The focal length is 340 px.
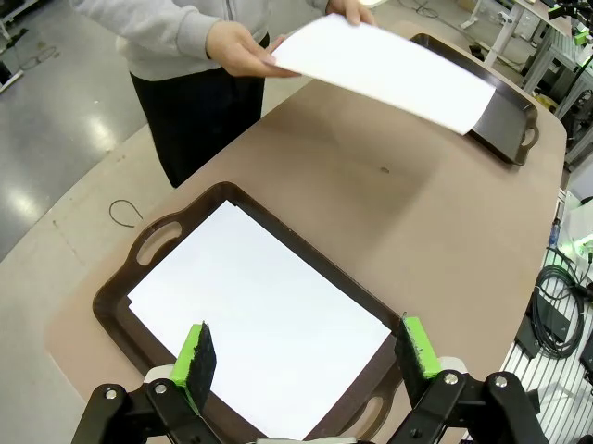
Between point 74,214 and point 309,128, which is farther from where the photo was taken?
point 74,214

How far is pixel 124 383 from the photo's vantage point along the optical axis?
1.265 ft

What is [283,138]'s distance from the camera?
0.588 m

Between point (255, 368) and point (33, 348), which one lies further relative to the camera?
point (33, 348)

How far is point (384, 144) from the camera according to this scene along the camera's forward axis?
1.970 ft

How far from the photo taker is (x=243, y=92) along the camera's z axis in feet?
2.438

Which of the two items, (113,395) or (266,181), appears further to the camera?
(266,181)

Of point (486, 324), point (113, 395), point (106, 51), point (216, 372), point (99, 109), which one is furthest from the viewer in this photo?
point (106, 51)

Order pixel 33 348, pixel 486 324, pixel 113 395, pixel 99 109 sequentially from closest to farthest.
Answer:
pixel 113 395, pixel 486 324, pixel 33 348, pixel 99 109

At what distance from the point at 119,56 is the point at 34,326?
1.947 m

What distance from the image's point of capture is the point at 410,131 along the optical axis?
62.3 cm

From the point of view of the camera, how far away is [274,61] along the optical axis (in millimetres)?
385

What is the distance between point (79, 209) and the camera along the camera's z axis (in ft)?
4.803

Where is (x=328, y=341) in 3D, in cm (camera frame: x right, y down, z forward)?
(4.6, 16.2, 43.1)

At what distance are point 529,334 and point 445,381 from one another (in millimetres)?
713

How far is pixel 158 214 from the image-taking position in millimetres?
493

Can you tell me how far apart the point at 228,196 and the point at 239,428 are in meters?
0.336

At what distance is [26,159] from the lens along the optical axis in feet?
5.216

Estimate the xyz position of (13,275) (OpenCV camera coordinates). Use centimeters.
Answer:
(-144.3, 27.4, 126.6)

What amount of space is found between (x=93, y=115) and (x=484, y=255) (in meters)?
2.160

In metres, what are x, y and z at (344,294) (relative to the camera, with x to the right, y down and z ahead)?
(0.071, 0.103, 0.462)

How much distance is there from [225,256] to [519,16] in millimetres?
2145

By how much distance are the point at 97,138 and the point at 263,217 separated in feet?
5.564
